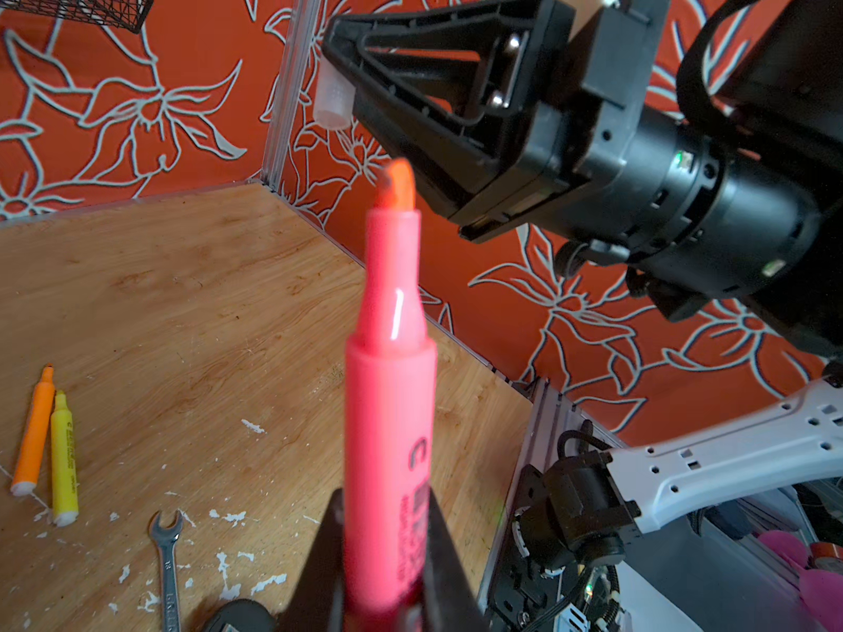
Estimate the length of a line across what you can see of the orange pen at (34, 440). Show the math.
Actual size ~ 11.6 cm
Opposite edges: (21, 496), (52, 366)
Apparent size = sqrt((52 - 21)**2 + (496 - 366)**2) = 134 px
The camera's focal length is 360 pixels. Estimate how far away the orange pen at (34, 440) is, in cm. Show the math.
Depth = focal length * actual size / apparent size = 360 * 11.6 / 134 = 31.2 cm
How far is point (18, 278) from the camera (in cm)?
42.0
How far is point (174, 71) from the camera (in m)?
0.556
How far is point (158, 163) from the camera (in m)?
0.620
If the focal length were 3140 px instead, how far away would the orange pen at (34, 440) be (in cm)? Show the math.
Depth = focal length * actual size / apparent size = 3140 * 11.6 / 134 = 271.8 cm
